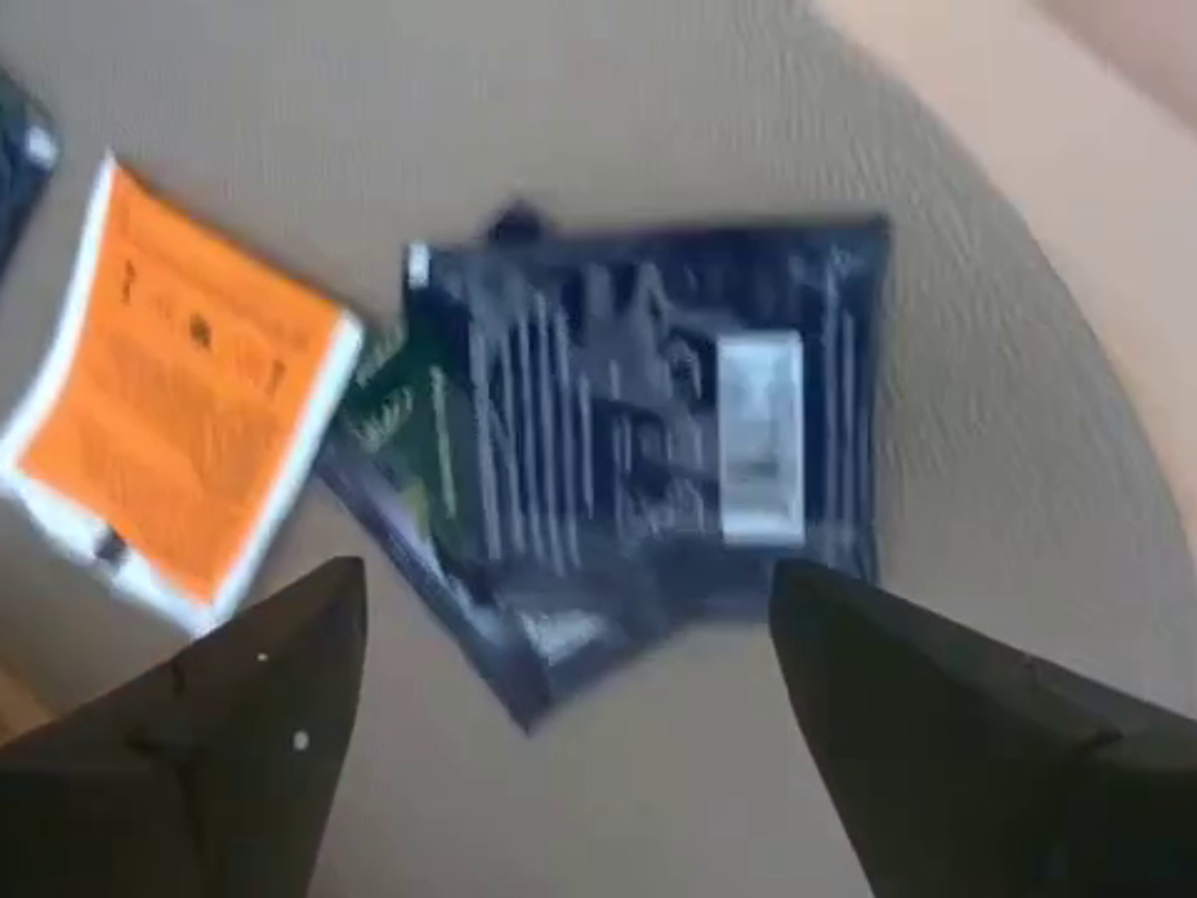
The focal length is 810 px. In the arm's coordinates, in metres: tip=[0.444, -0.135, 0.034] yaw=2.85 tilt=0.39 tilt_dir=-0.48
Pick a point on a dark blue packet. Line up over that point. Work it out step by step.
Dark blue packet: pixel (647, 427)
Going straight down, the gripper lands at: (628, 521)
Offset right in the picture ≈ 0.003 m
Offset up in the picture ≈ 0.015 m
Picture right, in the arm's axes = (cos(yaw), sin(yaw)) = (cos(2.85), sin(2.85)) = (-0.958, 0.287)
Picture up, in the arm's axes = (-sin(yaw), cos(yaw)) = (-0.287, -0.958)
Move = offset right × picture right + offset up × picture up = 0.003 × (-0.958, 0.287) + 0.015 × (-0.287, -0.958) = (-0.007, -0.014) m
Goal = tip + move = (0.444, -0.135) + (-0.007, -0.014) = (0.437, -0.149) m
Distance to move = √((-0.007)² + (-0.014)²) = 0.016 m
Lined up already (within 0.02 m)? 0.016 < 0.02, so yes
